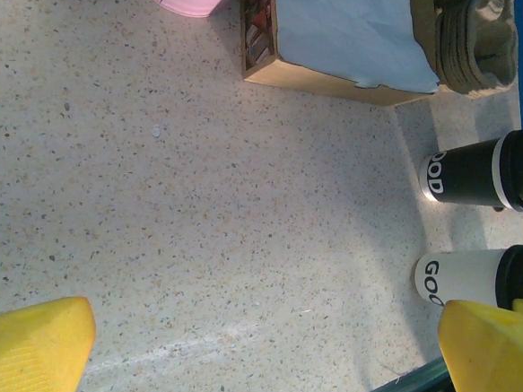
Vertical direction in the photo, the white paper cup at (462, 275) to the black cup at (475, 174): up.
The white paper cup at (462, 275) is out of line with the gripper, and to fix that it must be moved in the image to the left.
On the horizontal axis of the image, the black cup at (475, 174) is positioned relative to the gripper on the right.
